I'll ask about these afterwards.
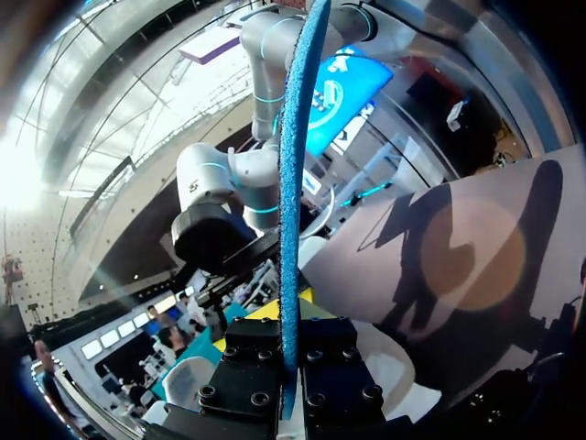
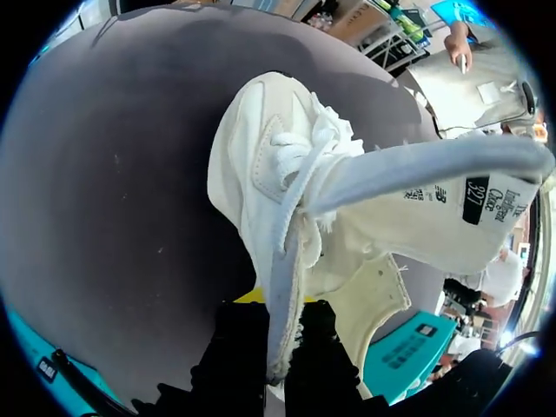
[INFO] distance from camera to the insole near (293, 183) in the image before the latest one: 6 centimetres
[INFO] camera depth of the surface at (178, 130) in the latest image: 15 centimetres
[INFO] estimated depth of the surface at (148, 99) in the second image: 14 centimetres
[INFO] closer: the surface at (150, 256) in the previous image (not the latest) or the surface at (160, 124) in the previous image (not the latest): The surface at (160, 124) in the previous image (not the latest)
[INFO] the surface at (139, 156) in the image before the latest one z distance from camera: 427 centimetres
